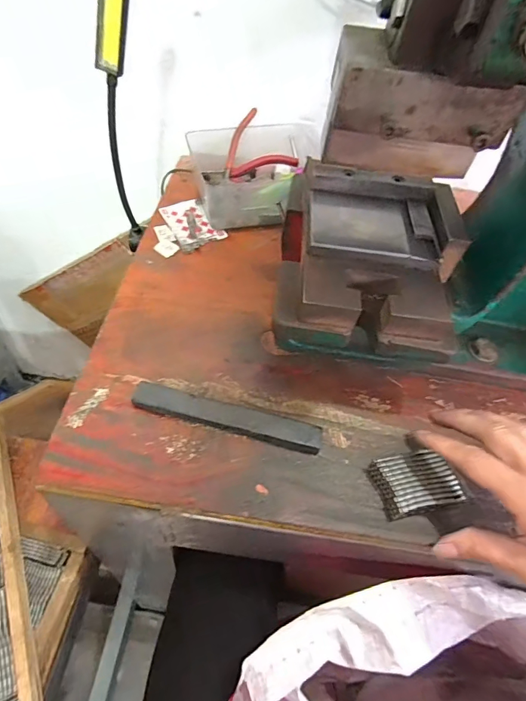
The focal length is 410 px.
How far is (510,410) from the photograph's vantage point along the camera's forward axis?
0.373 meters

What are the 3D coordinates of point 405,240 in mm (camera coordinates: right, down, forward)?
(108, -84, 319)

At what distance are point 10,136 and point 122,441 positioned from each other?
721mm

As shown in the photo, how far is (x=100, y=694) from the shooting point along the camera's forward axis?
648 mm

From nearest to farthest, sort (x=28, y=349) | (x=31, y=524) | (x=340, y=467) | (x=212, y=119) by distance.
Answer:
(x=340, y=467), (x=31, y=524), (x=212, y=119), (x=28, y=349)

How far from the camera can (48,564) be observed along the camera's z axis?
1.398ft

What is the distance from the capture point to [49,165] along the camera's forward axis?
0.778m

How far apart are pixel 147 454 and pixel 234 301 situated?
0.594ft

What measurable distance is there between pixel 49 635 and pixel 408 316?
45.3 cm

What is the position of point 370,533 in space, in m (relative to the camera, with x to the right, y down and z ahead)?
(0.074, 0.128, 0.292)

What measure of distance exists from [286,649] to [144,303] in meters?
0.324

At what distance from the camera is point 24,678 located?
344mm

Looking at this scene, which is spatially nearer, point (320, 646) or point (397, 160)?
point (397, 160)

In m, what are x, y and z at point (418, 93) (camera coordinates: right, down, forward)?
(0.089, -0.147, 0.237)

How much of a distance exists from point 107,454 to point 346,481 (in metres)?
0.182

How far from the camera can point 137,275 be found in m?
0.426

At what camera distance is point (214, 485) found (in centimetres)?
29.7

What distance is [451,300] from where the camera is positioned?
33.6cm

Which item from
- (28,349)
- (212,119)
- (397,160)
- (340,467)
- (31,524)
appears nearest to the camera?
(397,160)

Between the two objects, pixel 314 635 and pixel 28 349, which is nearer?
pixel 314 635

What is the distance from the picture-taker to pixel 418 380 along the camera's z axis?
0.378 m

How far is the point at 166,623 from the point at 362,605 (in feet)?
0.709

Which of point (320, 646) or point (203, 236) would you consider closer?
point (320, 646)
